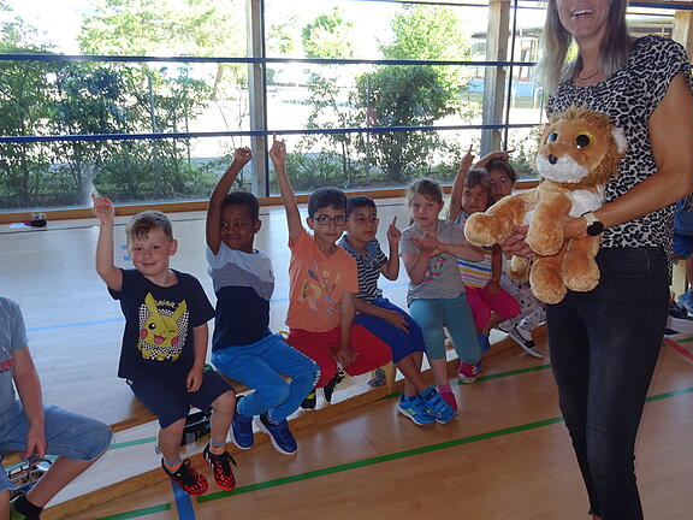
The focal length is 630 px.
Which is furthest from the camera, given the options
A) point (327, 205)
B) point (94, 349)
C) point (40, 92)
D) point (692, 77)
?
point (40, 92)

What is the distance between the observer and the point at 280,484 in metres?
1.91

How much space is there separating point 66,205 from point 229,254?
495 cm

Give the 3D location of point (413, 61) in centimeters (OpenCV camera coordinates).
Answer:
(63, -186, 589)

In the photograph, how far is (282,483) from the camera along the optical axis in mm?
1913

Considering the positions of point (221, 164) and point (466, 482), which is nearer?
point (466, 482)

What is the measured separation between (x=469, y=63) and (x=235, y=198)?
492 cm

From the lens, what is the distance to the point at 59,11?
6382 mm

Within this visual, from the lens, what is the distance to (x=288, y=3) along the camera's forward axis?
7.00m

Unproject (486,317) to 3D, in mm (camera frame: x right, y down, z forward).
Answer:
(592, 241, 2640)

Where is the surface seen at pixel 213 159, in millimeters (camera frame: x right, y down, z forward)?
(-1494, -1130, 7087)

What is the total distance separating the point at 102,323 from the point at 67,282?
83 centimetres

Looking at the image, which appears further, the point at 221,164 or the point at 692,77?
the point at 221,164

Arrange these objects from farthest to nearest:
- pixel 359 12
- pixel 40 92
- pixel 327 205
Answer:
pixel 359 12, pixel 40 92, pixel 327 205

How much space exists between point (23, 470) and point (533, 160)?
149 centimetres

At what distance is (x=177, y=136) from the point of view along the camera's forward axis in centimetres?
544

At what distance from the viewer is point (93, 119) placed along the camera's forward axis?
258 inches

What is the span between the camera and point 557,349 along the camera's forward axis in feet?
4.40

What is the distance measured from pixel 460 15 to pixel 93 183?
4.86m

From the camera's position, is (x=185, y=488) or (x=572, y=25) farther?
(x=185, y=488)

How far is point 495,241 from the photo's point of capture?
135 centimetres

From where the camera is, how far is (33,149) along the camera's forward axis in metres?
6.25

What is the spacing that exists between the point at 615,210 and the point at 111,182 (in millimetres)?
6338
